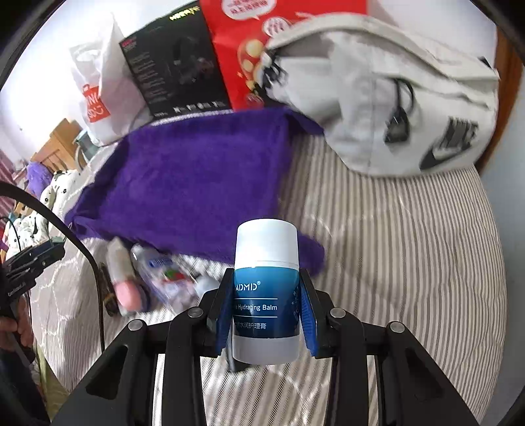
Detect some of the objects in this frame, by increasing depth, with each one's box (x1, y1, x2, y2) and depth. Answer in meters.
- clear plastic bottle: [233, 219, 300, 365], 0.080 m
- clear plastic bottle: [131, 244, 199, 315], 0.159 m
- purple towel: [65, 108, 324, 274], 0.246 m

